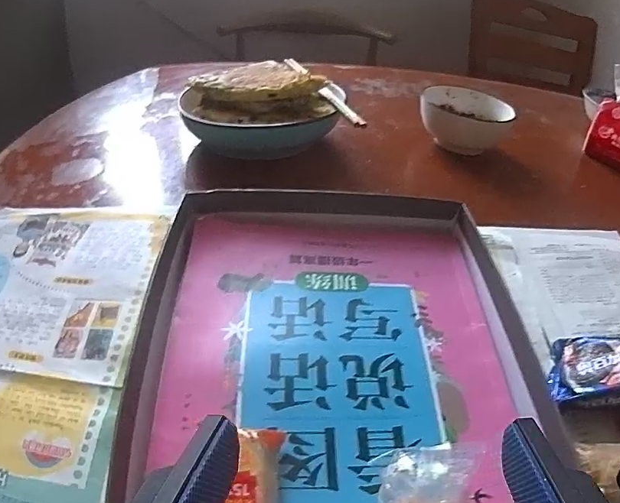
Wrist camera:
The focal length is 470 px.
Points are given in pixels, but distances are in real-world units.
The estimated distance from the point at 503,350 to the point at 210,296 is 19.8 cm.
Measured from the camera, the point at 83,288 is 33.3 cm away.
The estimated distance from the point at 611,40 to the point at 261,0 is 101.4 cm.
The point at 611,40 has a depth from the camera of 107.3 cm.
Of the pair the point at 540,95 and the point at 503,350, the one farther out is the point at 540,95.
